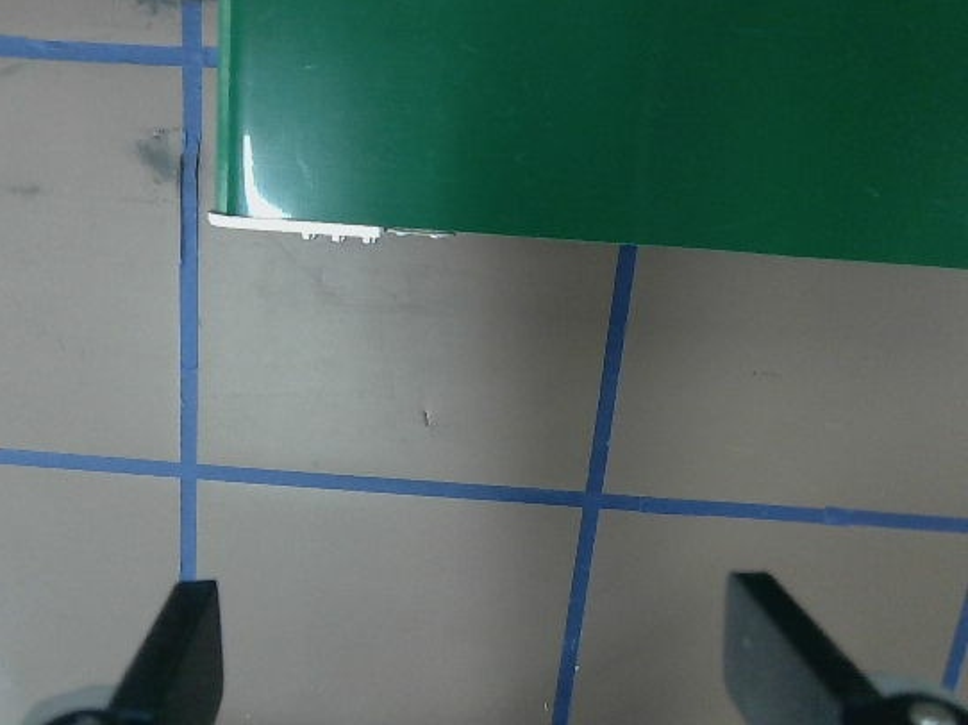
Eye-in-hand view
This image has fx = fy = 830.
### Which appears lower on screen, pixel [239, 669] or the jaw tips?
pixel [239, 669]

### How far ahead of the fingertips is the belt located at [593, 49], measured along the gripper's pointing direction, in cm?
about 21.5 centimeters

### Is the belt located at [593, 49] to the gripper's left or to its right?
right

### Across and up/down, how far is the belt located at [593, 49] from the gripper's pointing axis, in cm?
right: 7.1 centimeters and up: 14.5 centimeters

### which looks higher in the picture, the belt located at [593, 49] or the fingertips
the belt located at [593, 49]

